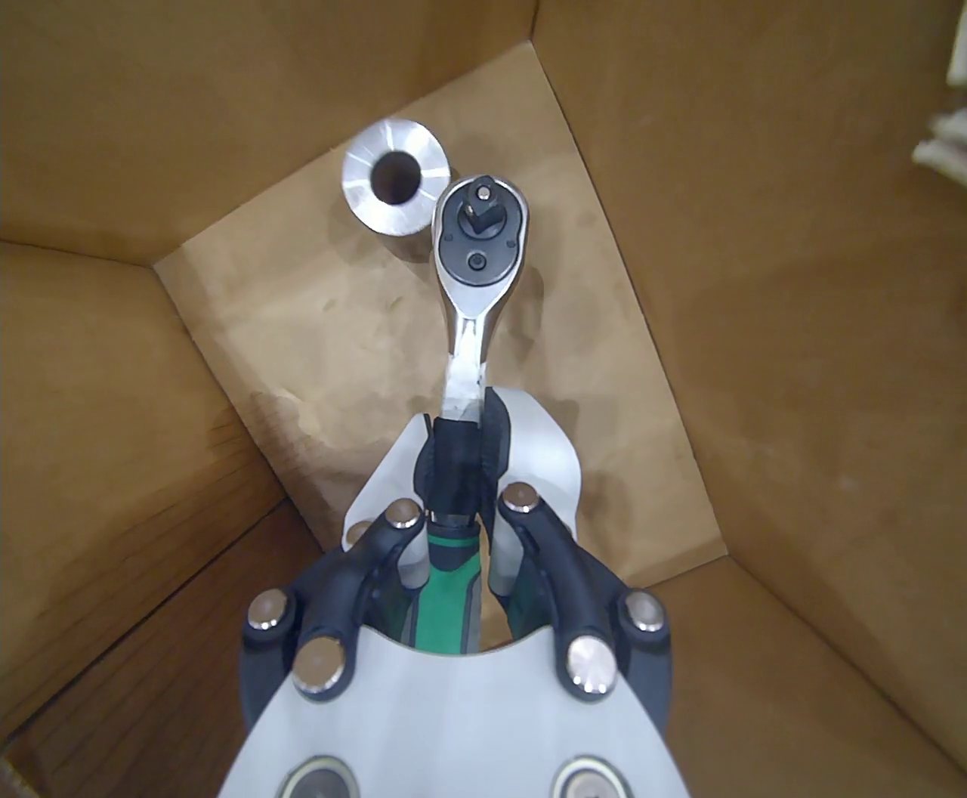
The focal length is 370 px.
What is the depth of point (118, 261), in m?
0.162
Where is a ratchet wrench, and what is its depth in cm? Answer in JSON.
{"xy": [477, 249], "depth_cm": 11.0}
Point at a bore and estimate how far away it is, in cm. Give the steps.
Position in the image: (393, 184)
Opposite edges: (380, 200), (410, 155)
Size in pixels = √((410 - 380)² + (200 - 155)²) = 54 px
Physical size ≈ 2.1 cm
Distance from the camera = focal length × physical size / size in pixels = 370 × 2.1 / 54 = 14.4 cm
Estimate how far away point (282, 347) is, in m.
0.195
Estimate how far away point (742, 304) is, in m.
0.110
